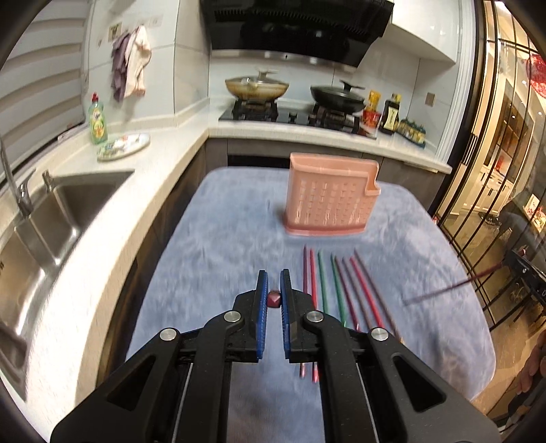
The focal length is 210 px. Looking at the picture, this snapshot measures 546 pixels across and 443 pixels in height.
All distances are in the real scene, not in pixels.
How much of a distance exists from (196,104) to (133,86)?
0.421 metres

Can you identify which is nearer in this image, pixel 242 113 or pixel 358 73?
pixel 242 113

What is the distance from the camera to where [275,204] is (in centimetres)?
49.3

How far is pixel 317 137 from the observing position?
31.22 inches

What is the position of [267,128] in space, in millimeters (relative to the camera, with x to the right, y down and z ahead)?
(-26, -363, 771)

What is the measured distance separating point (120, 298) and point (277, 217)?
34.8 centimetres

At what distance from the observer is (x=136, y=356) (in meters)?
0.046

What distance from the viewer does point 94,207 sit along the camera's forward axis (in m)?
0.317

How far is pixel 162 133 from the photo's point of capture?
668 mm

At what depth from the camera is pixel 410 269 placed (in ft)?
1.187

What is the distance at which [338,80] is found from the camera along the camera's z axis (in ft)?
3.613

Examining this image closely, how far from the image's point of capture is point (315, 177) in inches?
13.55

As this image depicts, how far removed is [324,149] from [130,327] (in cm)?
88.1

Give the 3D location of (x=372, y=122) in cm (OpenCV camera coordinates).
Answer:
(62.5, -62.6, 112.0)

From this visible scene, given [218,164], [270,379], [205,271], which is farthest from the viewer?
[218,164]

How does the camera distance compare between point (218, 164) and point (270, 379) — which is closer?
point (270, 379)

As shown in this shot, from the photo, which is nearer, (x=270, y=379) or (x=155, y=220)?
(x=270, y=379)

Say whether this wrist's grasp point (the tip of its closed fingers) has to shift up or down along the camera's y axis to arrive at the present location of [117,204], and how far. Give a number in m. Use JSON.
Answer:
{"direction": "up", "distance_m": 0.068}

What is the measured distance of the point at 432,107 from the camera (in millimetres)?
935

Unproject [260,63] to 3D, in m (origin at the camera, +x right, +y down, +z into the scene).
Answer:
(-0.079, -0.969, 1.020)

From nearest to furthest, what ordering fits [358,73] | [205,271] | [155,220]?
[205,271]
[155,220]
[358,73]

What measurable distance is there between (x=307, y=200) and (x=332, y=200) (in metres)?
0.048

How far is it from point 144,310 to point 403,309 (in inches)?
16.90

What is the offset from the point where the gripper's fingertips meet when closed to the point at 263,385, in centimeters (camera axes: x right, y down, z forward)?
(-1.2, 17.2, 7.4)

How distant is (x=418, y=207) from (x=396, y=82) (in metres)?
1.162

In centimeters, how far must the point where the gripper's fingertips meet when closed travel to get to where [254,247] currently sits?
25.8

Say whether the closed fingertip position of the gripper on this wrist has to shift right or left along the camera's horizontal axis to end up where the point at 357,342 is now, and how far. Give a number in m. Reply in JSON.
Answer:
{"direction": "right", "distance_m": 0.030}
